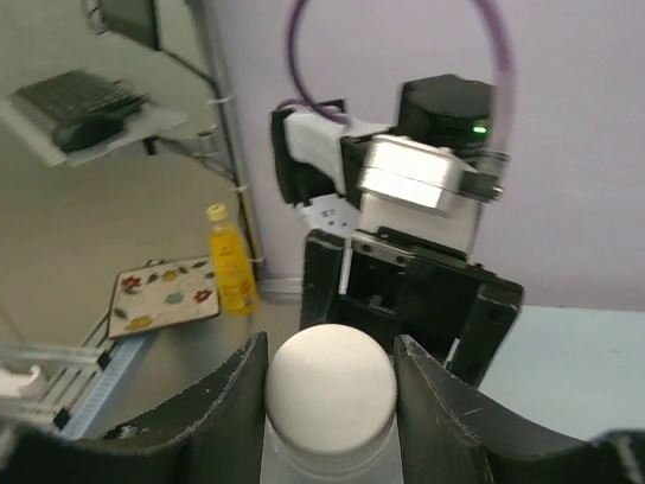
Q: If depth keying removed only the more distant of the large bottle at pixel [325, 447] and the small orange bottle at pixel [232, 269], would the small orange bottle at pixel [232, 269] stay in the picture?
A: no
Q: If this shot were displayed unmirrored, unlike a selfie preview, is the white cap at pixel [330, 380] on the left or right of the small orange bottle at pixel [232, 269]?
A: right
Q: Which would a lidar pulse from the camera bounce back from later: the large bottle at pixel [325, 447] or the small orange bottle at pixel [232, 269]?
A: the small orange bottle
Q: Suppose the picture is mirrored top-to-bottom. Is the small orange bottle at pixel [232, 269] then to the left or right of the white cap at pixel [330, 380]?
A: left
